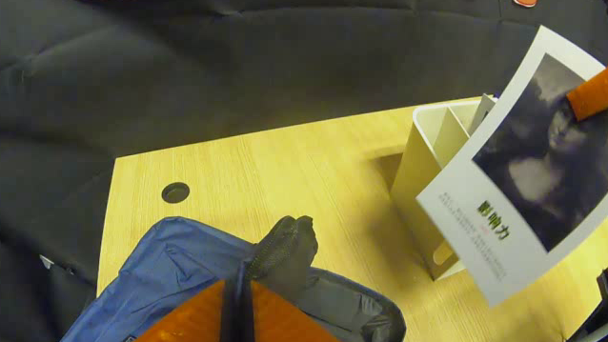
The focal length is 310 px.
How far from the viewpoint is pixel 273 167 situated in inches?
23.77

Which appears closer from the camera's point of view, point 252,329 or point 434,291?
point 252,329

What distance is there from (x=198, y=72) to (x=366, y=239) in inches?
16.99

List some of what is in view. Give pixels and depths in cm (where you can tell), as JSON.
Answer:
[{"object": "bag", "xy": [183, 269], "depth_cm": 33.7}, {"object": "held book", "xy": [545, 165]}, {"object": "table", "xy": [287, 173], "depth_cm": 59.3}, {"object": "shelf", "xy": [430, 154], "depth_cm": 42.4}]

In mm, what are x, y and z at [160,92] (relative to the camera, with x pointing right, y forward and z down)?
(-251, 483, -161)

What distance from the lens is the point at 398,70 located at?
2.043 feet

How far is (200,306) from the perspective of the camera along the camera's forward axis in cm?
11.0

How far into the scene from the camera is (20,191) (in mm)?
424

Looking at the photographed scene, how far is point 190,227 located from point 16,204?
459 mm

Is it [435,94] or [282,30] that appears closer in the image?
[282,30]

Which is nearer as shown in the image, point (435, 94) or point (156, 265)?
point (156, 265)

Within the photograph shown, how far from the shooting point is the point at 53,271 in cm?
55.8

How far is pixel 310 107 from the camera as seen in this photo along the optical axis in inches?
25.43

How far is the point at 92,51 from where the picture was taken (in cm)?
35.0

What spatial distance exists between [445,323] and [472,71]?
2.269 ft

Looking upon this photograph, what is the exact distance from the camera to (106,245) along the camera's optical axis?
1.452 ft

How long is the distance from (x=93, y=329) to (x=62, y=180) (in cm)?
42.1

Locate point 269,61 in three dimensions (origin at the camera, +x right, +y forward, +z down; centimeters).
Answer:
(-5.3, 49.9, -21.7)
